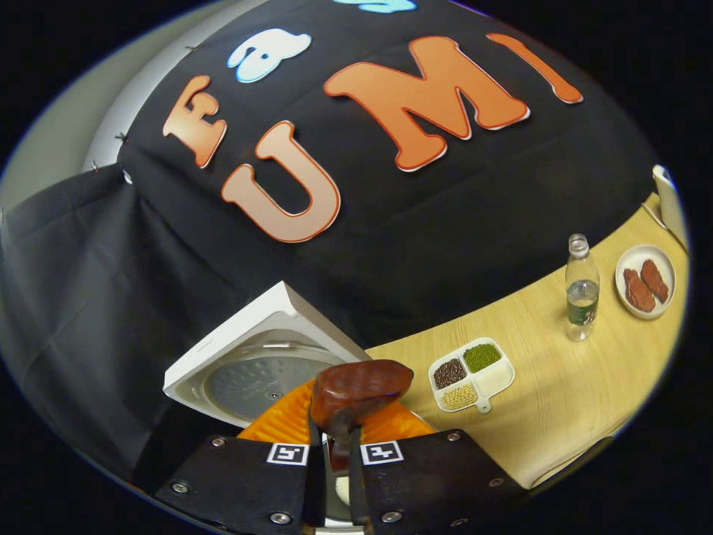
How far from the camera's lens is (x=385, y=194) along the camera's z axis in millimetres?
525

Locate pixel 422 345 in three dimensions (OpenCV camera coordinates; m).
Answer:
(0.182, 0.235, 0.591)

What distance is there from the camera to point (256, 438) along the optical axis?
0.220 ft

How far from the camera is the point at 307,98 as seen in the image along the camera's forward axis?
1.339 feet

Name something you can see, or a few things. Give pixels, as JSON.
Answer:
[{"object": "wooden spoon", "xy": [358, 389]}]

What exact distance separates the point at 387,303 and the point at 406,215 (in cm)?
32.5

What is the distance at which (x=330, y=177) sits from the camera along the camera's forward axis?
52.8 cm

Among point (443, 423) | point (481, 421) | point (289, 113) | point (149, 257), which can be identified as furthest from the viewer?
point (149, 257)

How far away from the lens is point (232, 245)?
2.460ft

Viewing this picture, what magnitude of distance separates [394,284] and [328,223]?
26.8cm

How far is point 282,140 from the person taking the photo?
19.09 inches

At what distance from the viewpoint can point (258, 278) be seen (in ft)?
2.688

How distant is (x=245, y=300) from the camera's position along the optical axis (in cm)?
94.8

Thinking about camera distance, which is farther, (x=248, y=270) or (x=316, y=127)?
(x=248, y=270)

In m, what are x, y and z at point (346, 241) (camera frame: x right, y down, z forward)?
(-0.026, -0.080, 0.633)

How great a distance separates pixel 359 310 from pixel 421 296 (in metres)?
0.217

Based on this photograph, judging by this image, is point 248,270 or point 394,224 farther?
point 248,270

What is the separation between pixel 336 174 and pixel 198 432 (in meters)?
0.949
